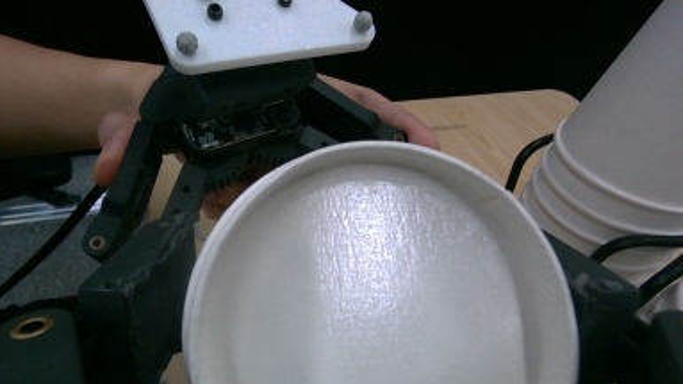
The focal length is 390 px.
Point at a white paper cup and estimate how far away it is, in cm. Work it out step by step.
Pixel: (382, 295)
Endpoints: (189, 284), (566, 284)
Apparent size = 566 − 189 = 377 px
Real size ≈ 6.7 cm
Depth = focal length × real size / apparent size = 390 × 6.7 / 377 = 6.9 cm
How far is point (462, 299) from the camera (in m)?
0.078
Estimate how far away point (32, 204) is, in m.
1.304
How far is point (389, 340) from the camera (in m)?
0.074
